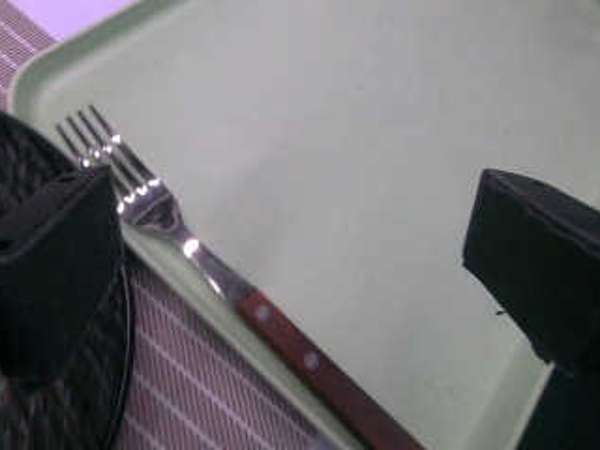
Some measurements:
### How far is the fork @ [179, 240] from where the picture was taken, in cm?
17.3 cm

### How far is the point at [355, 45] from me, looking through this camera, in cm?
24.5 cm

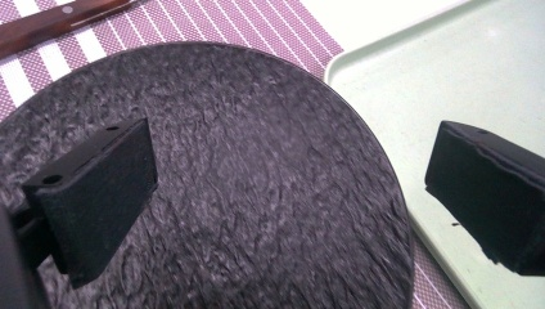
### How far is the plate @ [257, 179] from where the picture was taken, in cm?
15.3 cm

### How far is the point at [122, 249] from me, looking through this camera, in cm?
13.2 cm

